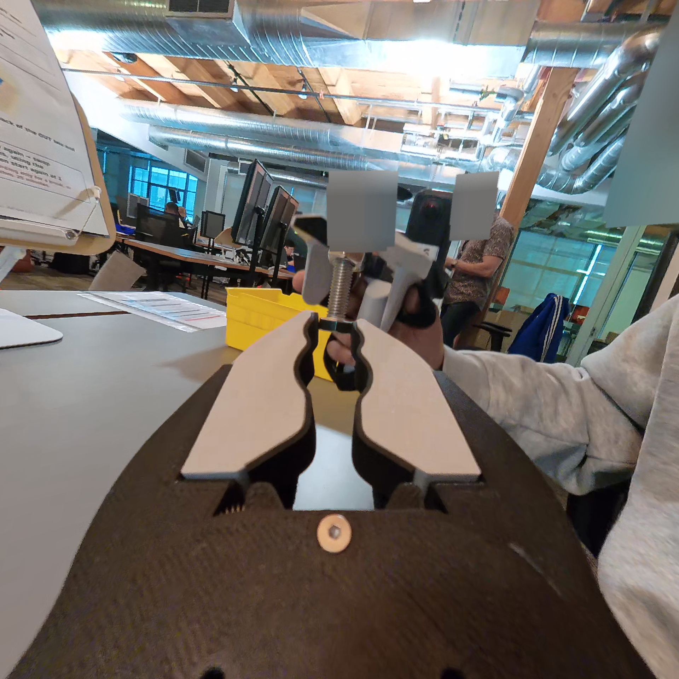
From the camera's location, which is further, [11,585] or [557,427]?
[557,427]

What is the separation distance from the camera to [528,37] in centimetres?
188.0

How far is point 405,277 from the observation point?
181 mm

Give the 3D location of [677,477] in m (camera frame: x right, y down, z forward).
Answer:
(0.244, 0.099, 0.205)

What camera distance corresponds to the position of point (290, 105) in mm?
4777

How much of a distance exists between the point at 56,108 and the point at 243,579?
568 mm

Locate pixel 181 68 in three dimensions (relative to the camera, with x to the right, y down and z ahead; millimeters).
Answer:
(-2371, -4067, 4268)

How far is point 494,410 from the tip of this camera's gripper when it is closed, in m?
0.244

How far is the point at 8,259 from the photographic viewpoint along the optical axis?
343mm

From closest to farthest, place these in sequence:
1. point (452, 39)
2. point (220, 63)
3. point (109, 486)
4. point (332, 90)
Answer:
point (109, 486) < point (452, 39) < point (332, 90) < point (220, 63)

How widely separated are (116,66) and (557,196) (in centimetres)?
683.1

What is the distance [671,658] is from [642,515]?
83 millimetres

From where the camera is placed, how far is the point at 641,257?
12.614 ft

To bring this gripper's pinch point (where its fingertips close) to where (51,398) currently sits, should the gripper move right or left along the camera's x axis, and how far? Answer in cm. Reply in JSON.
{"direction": "left", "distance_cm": 26.8}

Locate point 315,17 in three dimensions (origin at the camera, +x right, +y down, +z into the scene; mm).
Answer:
(-182, -2451, 2171)

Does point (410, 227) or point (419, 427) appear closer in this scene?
point (419, 427)

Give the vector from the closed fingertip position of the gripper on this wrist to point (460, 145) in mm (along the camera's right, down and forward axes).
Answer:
(1722, -2754, 3914)

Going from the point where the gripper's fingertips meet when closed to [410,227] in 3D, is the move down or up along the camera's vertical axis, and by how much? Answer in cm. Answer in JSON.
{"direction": "up", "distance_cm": 10.2}

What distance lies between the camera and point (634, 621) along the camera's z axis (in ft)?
0.510

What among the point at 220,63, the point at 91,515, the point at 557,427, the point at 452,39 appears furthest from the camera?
the point at 220,63

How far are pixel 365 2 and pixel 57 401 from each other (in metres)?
3.149

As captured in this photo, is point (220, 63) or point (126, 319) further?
point (220, 63)

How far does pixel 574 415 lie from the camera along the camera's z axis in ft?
1.001

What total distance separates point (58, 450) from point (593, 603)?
11.98 inches

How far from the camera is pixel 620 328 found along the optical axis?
154.45 inches

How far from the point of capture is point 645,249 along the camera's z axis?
3.760 m

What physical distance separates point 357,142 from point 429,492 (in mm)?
5357
